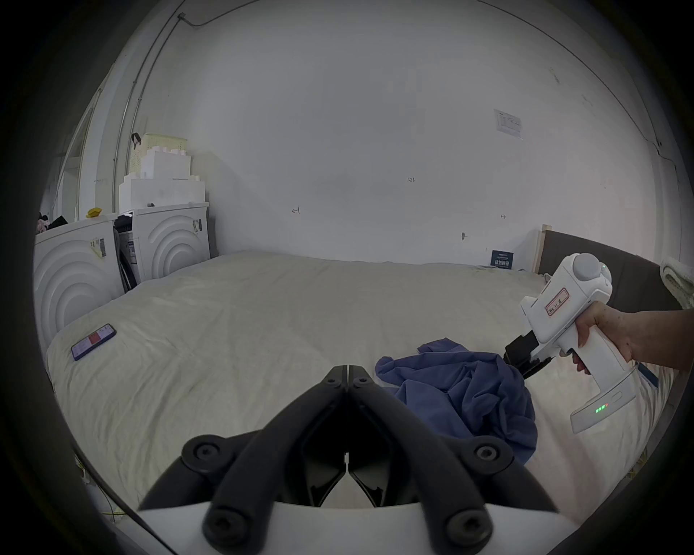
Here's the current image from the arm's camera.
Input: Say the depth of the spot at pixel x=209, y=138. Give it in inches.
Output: 39.9 in
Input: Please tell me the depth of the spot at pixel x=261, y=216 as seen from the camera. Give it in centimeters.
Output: 115.6 cm
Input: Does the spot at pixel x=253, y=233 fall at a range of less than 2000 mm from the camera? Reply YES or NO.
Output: YES
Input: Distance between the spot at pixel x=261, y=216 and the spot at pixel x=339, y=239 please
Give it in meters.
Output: 0.505 m
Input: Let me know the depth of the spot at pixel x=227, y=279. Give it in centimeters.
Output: 68.1 cm
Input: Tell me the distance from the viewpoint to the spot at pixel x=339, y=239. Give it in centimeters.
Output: 114.3 cm
